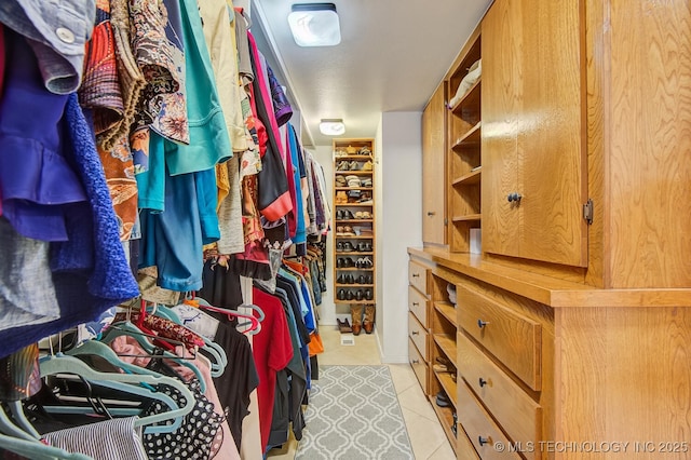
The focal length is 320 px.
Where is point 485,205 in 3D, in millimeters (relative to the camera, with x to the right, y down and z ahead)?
(685, -119, 1562)

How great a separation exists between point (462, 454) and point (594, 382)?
2.91 feet

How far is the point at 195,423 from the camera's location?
67 cm

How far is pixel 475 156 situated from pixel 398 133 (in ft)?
2.63

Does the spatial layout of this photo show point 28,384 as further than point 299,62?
No

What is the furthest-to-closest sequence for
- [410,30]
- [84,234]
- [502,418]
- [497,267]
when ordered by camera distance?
[410,30] > [497,267] > [502,418] > [84,234]

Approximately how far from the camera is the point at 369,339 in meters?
3.38

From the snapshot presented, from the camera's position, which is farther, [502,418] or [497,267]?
[497,267]

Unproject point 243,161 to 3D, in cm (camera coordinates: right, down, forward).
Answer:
(-27, -18, 83)

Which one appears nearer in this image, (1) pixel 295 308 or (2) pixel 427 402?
(1) pixel 295 308

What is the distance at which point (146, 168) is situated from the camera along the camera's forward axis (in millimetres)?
500

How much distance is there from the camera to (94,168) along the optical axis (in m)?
0.34

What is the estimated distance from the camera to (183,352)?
2.69 feet

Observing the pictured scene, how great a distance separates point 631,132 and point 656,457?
824mm

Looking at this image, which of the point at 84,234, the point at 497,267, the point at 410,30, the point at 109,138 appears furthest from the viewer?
the point at 410,30

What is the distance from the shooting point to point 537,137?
1.10 metres

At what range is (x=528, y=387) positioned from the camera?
937mm

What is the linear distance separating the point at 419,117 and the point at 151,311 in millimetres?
2562

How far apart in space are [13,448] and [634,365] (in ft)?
4.04

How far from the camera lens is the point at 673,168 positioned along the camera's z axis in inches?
32.0

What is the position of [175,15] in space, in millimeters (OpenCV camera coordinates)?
(-295, -372, 553)

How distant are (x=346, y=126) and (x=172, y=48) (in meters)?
2.87

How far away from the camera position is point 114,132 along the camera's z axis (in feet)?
1.47
